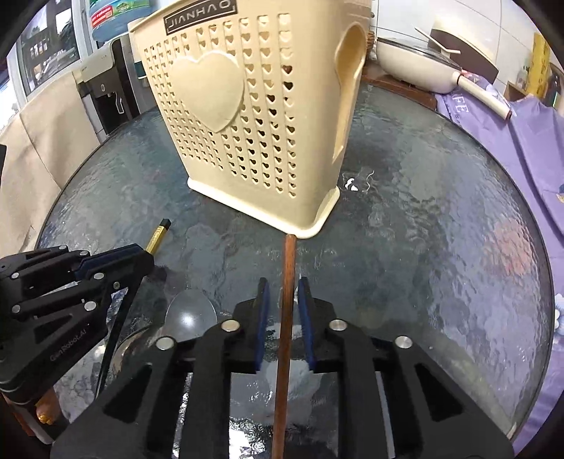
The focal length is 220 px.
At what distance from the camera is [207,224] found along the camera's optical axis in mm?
168

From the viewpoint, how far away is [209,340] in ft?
0.219

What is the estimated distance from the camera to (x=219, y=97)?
0.305 feet

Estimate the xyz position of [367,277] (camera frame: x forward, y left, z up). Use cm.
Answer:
(13.6, -5.7, -3.3)

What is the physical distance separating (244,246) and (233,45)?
12.7 cm

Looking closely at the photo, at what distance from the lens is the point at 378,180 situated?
0.632 ft

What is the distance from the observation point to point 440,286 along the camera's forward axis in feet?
0.413

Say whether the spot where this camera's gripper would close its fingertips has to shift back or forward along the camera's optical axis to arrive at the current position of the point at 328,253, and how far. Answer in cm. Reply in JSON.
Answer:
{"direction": "forward", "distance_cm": 1.9}

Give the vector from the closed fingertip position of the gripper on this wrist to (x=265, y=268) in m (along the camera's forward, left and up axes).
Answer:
(0.014, 0.012, 0.010)

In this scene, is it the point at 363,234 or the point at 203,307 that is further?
the point at 363,234

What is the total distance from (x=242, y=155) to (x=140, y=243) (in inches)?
4.68

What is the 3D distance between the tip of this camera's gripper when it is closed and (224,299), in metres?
0.039

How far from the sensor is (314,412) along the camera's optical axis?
0.087 m

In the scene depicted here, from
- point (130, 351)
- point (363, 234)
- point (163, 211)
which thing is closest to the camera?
point (130, 351)

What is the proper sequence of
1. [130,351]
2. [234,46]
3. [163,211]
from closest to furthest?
[234,46] < [130,351] < [163,211]

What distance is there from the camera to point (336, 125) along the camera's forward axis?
0.095m

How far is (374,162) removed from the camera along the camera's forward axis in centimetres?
21.1

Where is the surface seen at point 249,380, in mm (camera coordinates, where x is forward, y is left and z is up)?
(100, 19, -87)

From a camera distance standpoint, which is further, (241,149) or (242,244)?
(242,244)

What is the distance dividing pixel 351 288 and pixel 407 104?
0.427 m

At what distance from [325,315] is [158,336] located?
0.109m

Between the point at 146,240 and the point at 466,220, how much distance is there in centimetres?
30.4

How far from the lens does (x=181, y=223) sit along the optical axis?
169 mm

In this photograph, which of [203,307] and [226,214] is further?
[226,214]

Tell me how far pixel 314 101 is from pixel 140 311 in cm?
16.5

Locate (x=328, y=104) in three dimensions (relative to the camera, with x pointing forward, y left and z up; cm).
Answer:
(7.8, -1.9, 5.1)

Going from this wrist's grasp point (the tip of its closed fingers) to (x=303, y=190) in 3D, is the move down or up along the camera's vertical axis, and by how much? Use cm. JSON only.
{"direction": "up", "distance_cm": 5.7}
